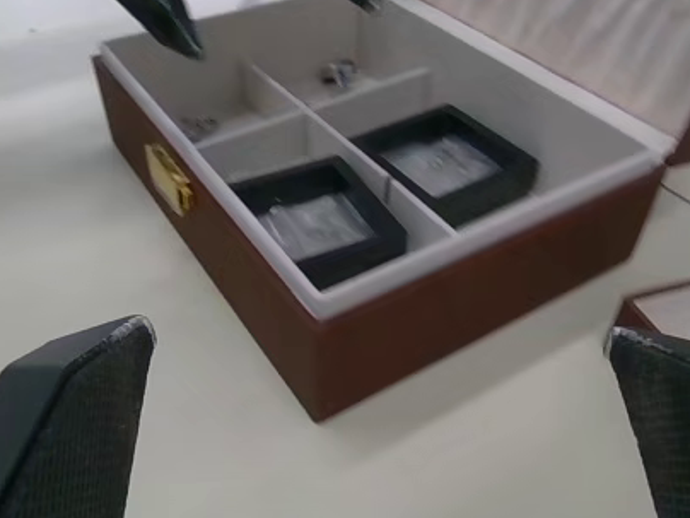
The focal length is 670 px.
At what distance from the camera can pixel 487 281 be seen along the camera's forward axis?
0.244m

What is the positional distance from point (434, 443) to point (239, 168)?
0.545 ft

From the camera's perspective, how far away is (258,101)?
373mm

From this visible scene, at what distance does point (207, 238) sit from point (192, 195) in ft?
0.062

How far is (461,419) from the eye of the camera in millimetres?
241

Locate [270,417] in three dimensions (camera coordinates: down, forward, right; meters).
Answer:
(0.058, 0.241, -0.027)

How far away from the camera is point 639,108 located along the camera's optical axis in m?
0.302

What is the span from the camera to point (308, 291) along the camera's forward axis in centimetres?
21.6

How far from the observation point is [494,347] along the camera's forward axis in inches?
10.48

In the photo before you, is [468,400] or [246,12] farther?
[246,12]

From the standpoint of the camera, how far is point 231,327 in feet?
0.898

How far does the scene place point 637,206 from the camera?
0.924ft

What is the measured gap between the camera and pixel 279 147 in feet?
1.099

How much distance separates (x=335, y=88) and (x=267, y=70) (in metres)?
0.044

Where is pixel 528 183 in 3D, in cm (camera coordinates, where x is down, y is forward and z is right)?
(-3.6, 32.3, 8.8)

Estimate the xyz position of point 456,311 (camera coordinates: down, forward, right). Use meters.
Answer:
(0.020, 0.244, 0.041)

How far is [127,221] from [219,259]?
0.071 metres

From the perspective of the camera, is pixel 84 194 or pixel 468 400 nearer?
pixel 468 400

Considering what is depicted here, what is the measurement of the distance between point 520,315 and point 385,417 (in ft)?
0.245

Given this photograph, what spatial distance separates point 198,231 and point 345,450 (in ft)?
0.378

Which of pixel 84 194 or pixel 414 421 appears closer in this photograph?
pixel 414 421
